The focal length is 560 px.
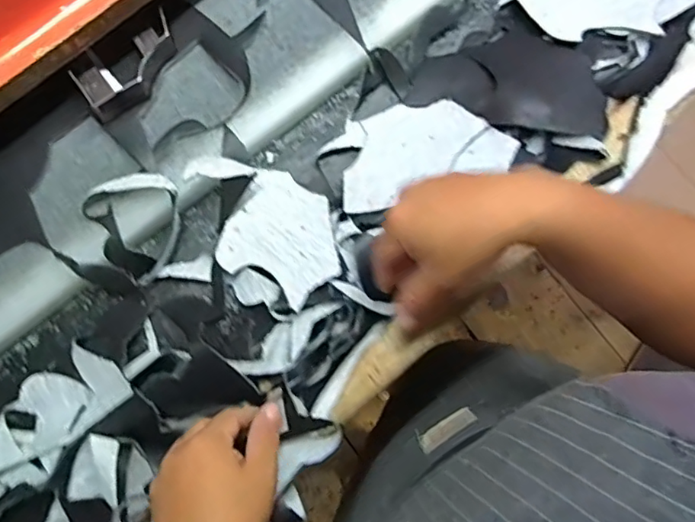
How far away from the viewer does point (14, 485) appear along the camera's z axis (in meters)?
0.450

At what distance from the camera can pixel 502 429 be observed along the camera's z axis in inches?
12.06

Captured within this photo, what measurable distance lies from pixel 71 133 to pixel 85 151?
2.0 cm

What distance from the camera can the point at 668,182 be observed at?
1575 millimetres

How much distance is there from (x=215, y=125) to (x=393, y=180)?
165 millimetres

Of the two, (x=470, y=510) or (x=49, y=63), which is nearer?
(x=470, y=510)

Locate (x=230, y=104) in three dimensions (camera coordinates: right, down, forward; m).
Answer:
(-0.104, -0.138, 0.494)

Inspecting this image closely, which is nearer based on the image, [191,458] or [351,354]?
[191,458]

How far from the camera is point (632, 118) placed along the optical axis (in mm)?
489

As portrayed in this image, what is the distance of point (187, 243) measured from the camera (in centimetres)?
50.8

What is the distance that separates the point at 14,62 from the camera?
1.380ft

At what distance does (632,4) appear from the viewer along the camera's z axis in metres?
0.534

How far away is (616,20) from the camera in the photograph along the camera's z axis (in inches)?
20.93

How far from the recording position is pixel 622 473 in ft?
0.788

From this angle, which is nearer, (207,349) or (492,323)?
(207,349)

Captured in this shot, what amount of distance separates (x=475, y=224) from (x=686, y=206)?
1.497m

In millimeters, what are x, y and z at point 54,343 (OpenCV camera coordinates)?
(-260, 73, 490)

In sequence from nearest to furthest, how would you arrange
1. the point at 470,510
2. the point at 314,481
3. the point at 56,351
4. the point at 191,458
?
the point at 470,510, the point at 191,458, the point at 56,351, the point at 314,481

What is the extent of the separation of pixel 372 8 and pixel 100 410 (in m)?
0.421

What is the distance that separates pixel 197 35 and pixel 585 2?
364mm

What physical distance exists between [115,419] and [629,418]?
36.1cm

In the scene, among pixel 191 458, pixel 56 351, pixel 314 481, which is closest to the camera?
pixel 191 458

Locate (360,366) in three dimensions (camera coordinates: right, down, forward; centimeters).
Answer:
(1.0, 8.2, 44.0)
